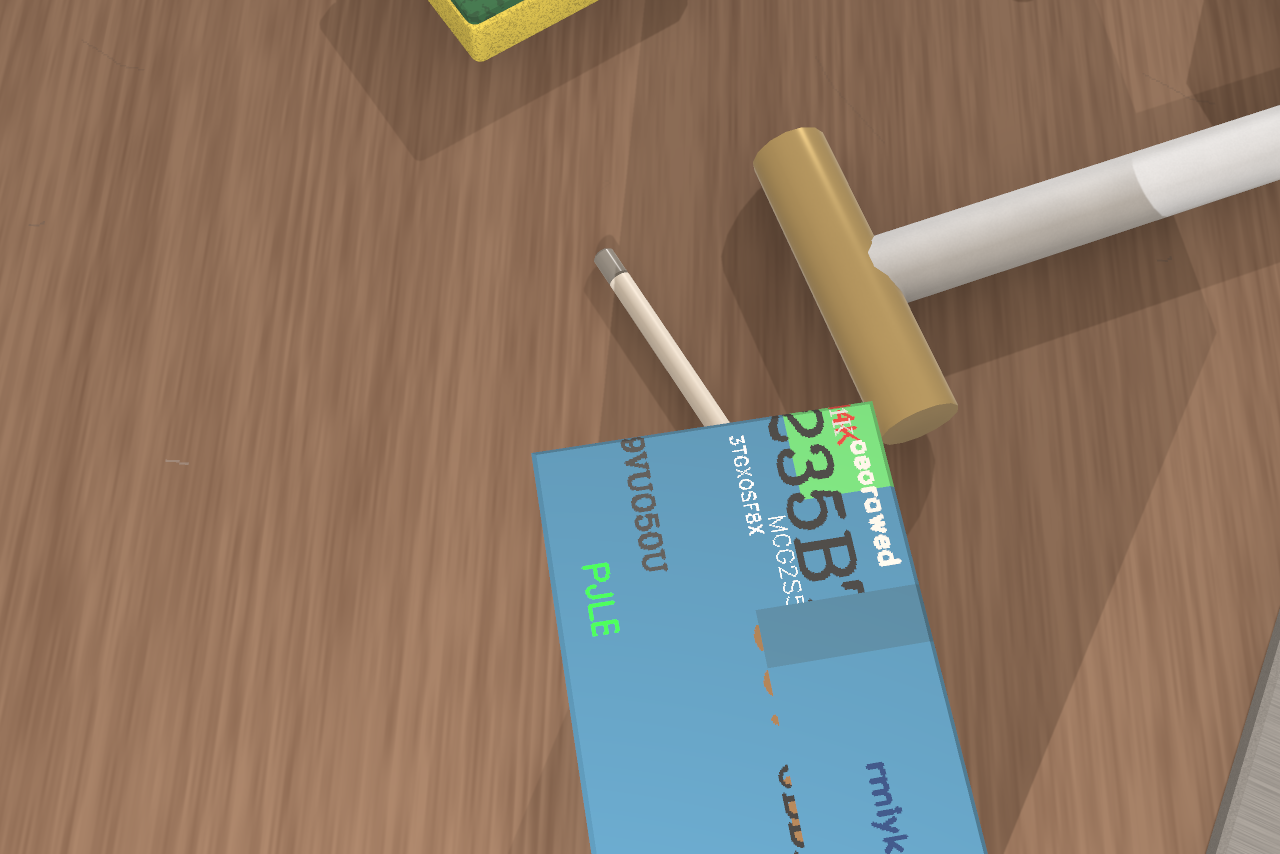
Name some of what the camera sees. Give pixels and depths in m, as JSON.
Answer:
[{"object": "hammer", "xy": [975, 243], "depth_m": 0.459}]

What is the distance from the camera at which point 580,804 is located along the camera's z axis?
41.1 centimetres

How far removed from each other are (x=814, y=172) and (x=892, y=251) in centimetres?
3.8

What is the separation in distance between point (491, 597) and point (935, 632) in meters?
0.139

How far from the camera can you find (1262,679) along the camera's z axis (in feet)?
1.388

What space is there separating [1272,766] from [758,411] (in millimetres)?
188

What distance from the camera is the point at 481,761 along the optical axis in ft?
1.365

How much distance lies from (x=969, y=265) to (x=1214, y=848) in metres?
0.194

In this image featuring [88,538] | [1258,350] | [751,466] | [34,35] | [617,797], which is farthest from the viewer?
[34,35]

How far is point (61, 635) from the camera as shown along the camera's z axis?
42.9cm

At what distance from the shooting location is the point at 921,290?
46.2cm

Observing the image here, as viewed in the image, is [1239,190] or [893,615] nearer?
[893,615]

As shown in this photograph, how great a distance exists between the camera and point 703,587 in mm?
224

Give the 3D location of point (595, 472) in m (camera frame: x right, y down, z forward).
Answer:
(-0.007, 0.008, 0.231)

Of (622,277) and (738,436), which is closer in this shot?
(738,436)

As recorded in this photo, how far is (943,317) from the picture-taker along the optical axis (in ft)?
1.560

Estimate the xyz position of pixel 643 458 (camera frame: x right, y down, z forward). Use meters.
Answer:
(0.001, 0.005, 0.232)

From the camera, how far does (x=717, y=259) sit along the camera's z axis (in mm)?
483
